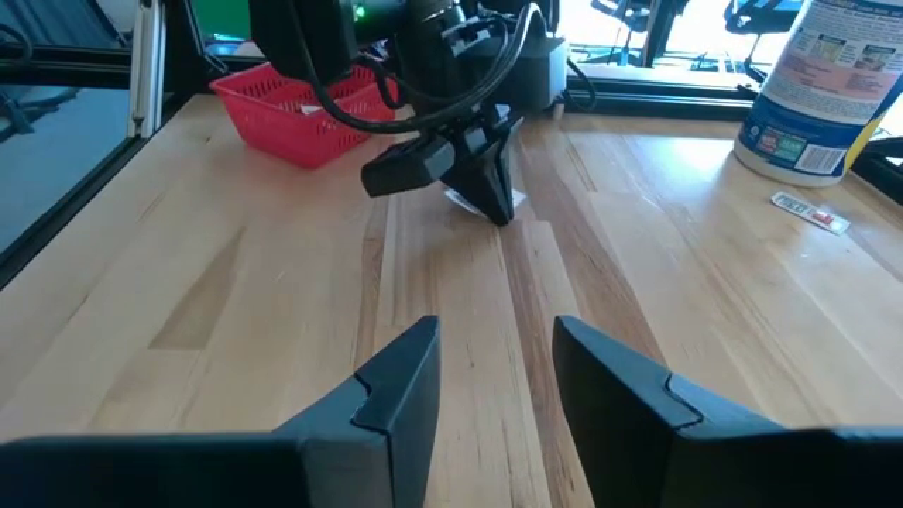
forward gripper travel left to the small white packet at x=828, y=220 (centimetres) = 30
the small white packet at x=828, y=220 horizontal side vs hand = right
